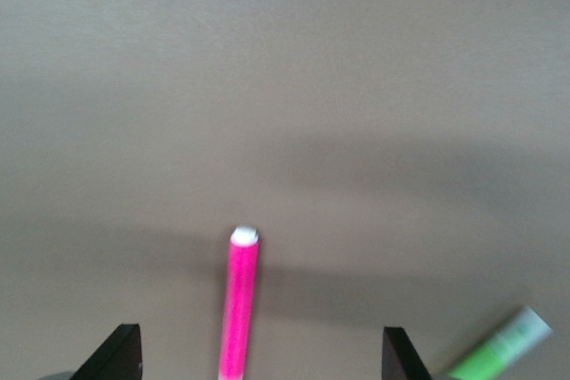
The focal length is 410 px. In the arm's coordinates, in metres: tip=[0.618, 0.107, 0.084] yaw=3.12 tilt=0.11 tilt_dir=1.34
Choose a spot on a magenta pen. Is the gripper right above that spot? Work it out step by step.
Magenta pen: at (242, 260)
Going straight down, the gripper lands at: (277, 256)
Offset right in the image ≈ -0.020 m
Offset up in the image ≈ 0.001 m
Image right, in the arm's axes = (cos(yaw), sin(yaw)) = (cos(3.12), sin(3.12)) = (-1.000, 0.022)
Image up, in the arm's axes = (-sin(yaw), cos(yaw)) = (-0.022, -1.000)
Move = offset right × image right + offset up × image up = -0.020 × (-1.000, 0.022) + 0.001 × (-0.022, -1.000) = (0.020, -0.001) m
Goal = tip + move = (0.618, 0.107) + (0.020, -0.001) = (0.638, 0.106) m
Length of the move = √(0.020² + (-0.001)²) = 0.02002 m
Lined up (within 0.02 m)? 0.02002 ≥ 0.02, so no
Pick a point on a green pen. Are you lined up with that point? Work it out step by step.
Green pen: at (525, 329)
Going straight down, the gripper lands at: (277, 256)
Offset right in the image ≈ 0.150 m
Offset up in the image ≈ -0.046 m
Image right, in the arm's axes = (cos(yaw), sin(yaw)) = (cos(3.12), sin(3.12)) = (-1.000, 0.022)
Image up, in the arm's axes = (-sin(yaw), cos(yaw)) = (-0.022, -1.000)
Move = offset right × image right + offset up × image up = 0.150 × (-1.000, 0.022) + (-0.046) × (-0.022, -1.000) = (-0.149, 0.049) m
Goal = tip + move = (0.618, 0.107) + (-0.149, 0.049) = (0.469, 0.156) m
Length of the move = √((-0.149)² + 0.049²) = 0.157 m
Lined up (within 0.02 m)? 0.157 ≥ 0.02, so no
